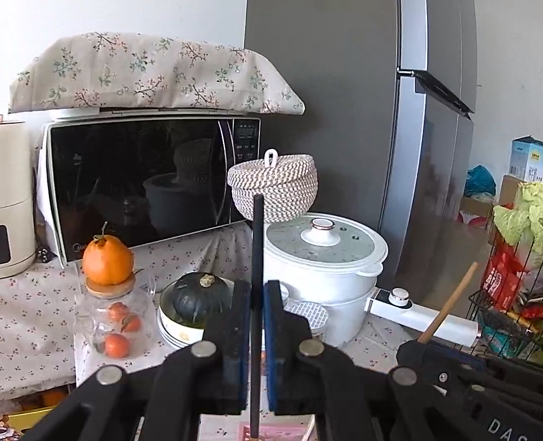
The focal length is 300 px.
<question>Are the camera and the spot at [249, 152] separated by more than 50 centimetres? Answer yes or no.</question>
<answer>Yes.</answer>
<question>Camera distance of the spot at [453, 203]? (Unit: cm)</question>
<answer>The depth of the spot at [453, 203] is 108.4 centimetres.</answer>
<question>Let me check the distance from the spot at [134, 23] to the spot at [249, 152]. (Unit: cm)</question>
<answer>The estimated distance from the spot at [249, 152] to the spot at [134, 23] is 52.0 centimetres.</answer>
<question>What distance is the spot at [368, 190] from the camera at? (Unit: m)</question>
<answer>The estimated depth of the spot at [368, 190] from the camera is 0.698 metres.</answer>
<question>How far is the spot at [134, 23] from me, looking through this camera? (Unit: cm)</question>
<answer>In this image, the depth of the spot at [134, 23] is roughly 65.5 centimetres.</answer>
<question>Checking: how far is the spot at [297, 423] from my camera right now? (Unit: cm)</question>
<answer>Looking through the camera, the spot at [297, 423] is about 34.9 centimetres away.</answer>
